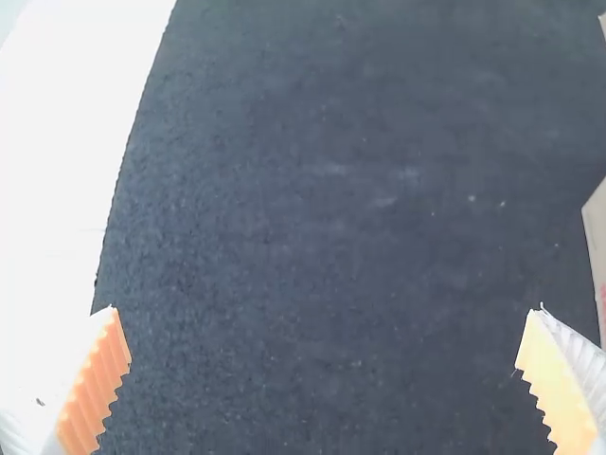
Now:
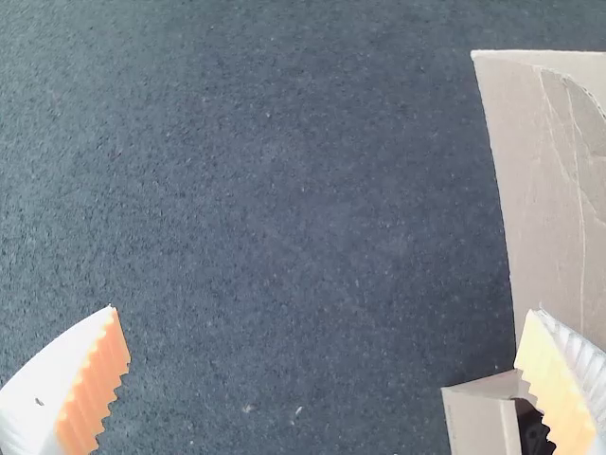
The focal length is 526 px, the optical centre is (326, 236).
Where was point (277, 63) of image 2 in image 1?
[485, 38]
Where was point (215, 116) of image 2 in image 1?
[452, 53]
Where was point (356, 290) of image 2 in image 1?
[533, 149]
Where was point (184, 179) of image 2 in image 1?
[436, 78]
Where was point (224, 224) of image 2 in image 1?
[461, 103]
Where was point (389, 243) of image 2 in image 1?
[549, 132]
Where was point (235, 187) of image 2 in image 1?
[466, 88]
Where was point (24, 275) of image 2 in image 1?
[316, 105]
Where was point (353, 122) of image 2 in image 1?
[528, 74]
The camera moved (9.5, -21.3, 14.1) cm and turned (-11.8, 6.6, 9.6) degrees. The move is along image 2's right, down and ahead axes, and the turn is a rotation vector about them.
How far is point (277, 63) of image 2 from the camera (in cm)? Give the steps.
Match in image 1: (485, 38)
Lens distortion: too large to triangulate
Estimated depth ≈ 29.7 cm
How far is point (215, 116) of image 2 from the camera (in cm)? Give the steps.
Match in image 1: (452, 53)
Lens distortion: too large to triangulate
Estimated depth ≈ 28.6 cm
